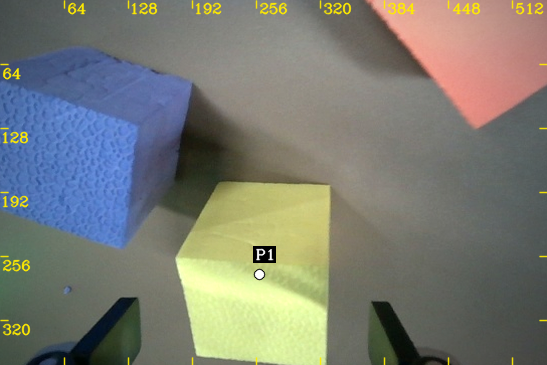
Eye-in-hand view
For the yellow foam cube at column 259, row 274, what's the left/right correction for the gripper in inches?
0.1 inches to the right
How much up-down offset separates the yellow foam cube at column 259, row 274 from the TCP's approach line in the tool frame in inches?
1.0 inches up
